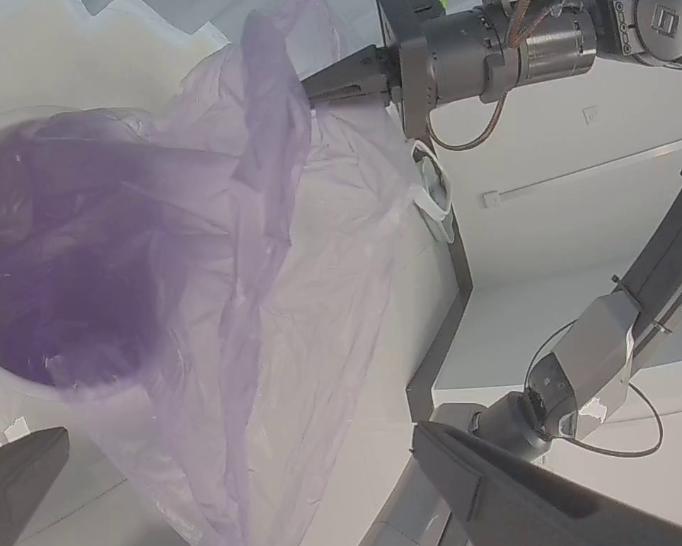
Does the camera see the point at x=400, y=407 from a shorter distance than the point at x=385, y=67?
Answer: No
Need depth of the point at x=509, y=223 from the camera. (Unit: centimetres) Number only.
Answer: 206.9
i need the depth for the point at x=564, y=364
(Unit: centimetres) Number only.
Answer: 36.1
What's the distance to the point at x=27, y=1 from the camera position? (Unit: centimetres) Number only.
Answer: 34.7
